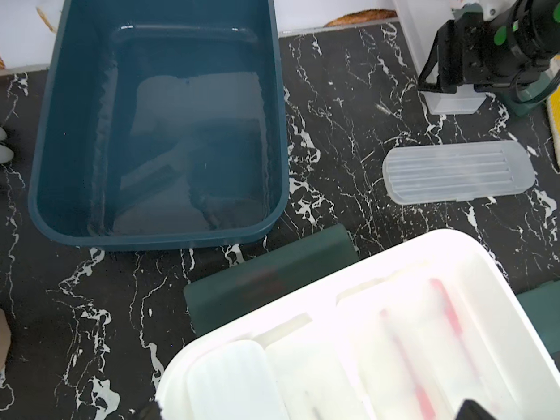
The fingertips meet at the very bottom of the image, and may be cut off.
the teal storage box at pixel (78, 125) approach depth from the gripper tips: 312 mm
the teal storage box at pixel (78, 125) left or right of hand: left
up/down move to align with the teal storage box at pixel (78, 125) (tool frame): up: 47 mm
